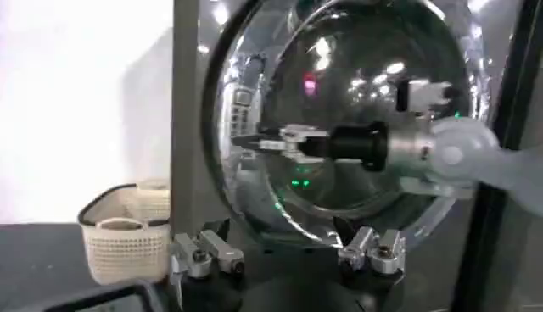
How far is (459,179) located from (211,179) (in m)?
0.376

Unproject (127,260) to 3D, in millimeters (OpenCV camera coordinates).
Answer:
(-386, 270, 742)

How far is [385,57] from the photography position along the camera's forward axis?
536mm

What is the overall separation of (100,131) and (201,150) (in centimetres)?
91.7

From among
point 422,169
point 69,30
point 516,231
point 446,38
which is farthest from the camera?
point 69,30

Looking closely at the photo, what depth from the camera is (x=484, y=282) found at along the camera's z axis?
70.1 centimetres

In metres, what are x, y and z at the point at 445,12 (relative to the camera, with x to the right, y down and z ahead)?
(0.300, -0.255, 0.480)

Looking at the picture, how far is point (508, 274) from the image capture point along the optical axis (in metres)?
0.694

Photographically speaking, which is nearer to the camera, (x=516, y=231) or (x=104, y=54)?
(x=516, y=231)

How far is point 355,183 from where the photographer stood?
0.585 m

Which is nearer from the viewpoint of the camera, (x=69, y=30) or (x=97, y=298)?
(x=97, y=298)

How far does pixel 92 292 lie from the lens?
48.3 cm

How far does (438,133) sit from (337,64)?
24.6 cm

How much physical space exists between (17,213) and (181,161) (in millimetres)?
1147

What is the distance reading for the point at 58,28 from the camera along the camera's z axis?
1.085 metres

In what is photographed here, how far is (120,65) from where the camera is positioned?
1144 millimetres

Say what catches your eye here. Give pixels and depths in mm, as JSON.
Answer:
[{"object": "cream woven basket", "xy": [127, 242], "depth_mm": 723}]

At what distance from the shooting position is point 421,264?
0.677 meters
